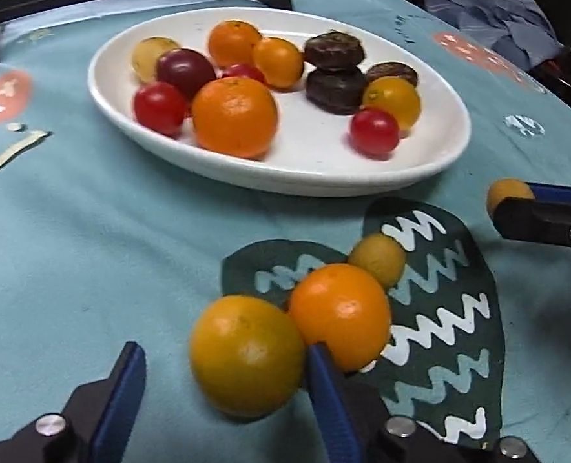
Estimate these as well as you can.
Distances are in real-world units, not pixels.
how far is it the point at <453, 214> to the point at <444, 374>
roughly 104 millimeters
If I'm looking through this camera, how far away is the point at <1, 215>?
roughly 159 millimeters
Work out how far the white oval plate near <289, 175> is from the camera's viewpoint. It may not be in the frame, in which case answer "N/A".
roughly 163 millimeters
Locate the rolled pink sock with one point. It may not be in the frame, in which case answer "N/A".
N/A
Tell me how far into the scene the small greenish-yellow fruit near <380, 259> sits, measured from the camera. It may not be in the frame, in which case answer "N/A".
roughly 163 millimeters
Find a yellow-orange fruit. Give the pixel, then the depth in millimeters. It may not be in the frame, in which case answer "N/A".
<247, 356>, 110 millimeters
